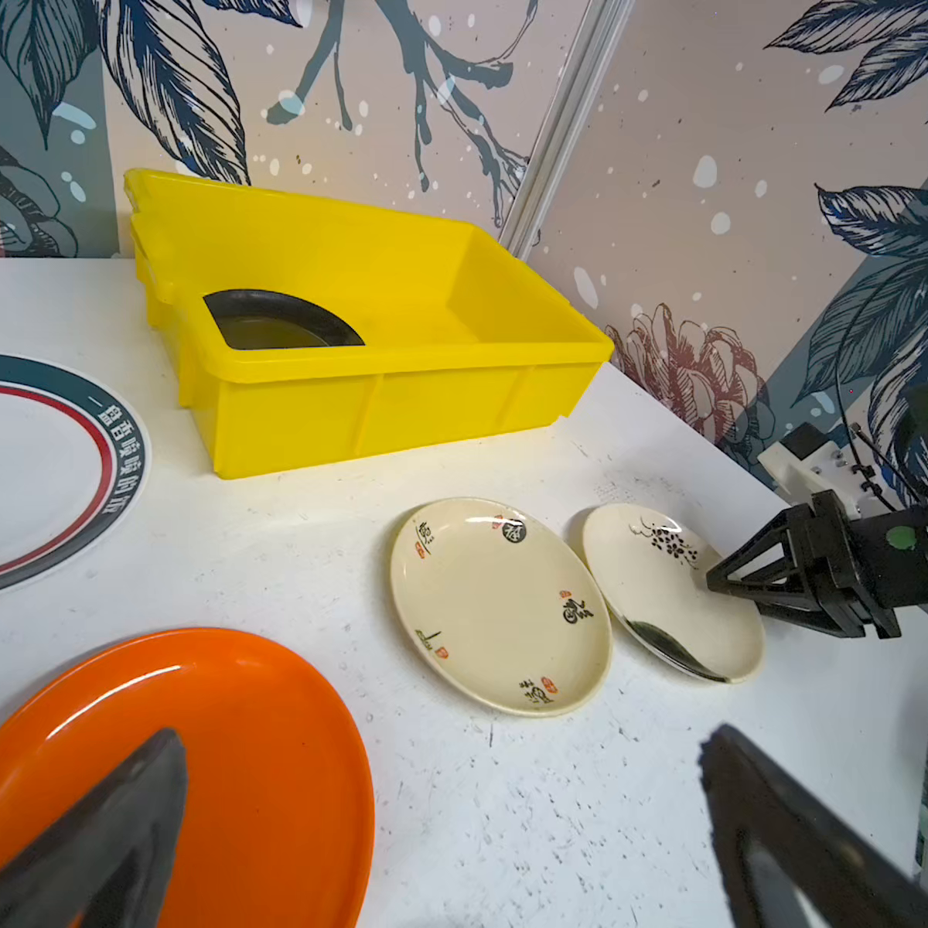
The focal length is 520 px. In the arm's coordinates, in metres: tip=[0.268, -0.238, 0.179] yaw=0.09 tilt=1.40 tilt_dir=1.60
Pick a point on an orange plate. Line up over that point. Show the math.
Orange plate: pixel (277, 823)
Where the gripper would land: below the picture
Error right in the picture ≈ -0.014 m
Error up in the picture ≈ 0.044 m
Picture right, in the arm's axes = (cos(yaw), sin(yaw)) = (cos(0.09), sin(0.09)) = (0.996, 0.090)
Picture up, in the arm's axes = (-sin(yaw), cos(yaw)) = (-0.090, 0.996)
Move = error right × picture right + error up × picture up = -0.014 × (0.996, 0.090) + 0.044 × (-0.090, 0.996) = (-0.018, 0.043) m
Goal = tip + move = (0.268, -0.238) + (-0.018, 0.043) = (0.250, -0.195) m
Distance to move = √((-0.018)² + 0.043²) = 0.047 m
Lined up to begin with (within 0.02 m)? 0.047 ≥ 0.02, so no
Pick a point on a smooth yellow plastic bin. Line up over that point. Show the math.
Smooth yellow plastic bin: pixel (478, 359)
Where the gripper would land: below the picture
Error right in the picture ≈ 0.058 m
Error up in the picture ≈ 0.303 m
Picture right, in the arm's axes = (cos(yaw), sin(yaw)) = (cos(0.09), sin(0.09)) = (0.996, 0.090)
Picture up, in the arm's axes = (-sin(yaw), cos(yaw)) = (-0.090, 0.996)
Move = error right × picture right + error up × picture up = 0.058 × (0.996, 0.090) + 0.303 × (-0.090, 0.996) = (0.030, 0.307) m
Goal = tip + move = (0.268, -0.238) + (0.030, 0.307) = (0.298, 0.069) m
Distance to move = √(0.030² + 0.307²) = 0.308 m
Lined up to begin with (within 0.02 m)? 0.308 ≥ 0.02, so no
